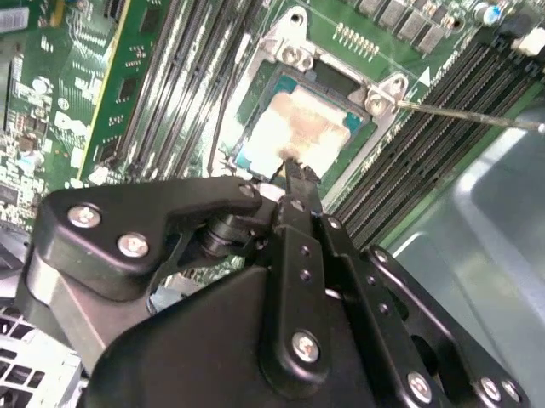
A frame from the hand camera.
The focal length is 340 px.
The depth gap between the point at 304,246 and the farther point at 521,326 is 3 cm.
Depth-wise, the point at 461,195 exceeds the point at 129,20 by 6 cm.
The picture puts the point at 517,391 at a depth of 8 cm.
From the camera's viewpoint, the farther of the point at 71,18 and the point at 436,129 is the point at 436,129.
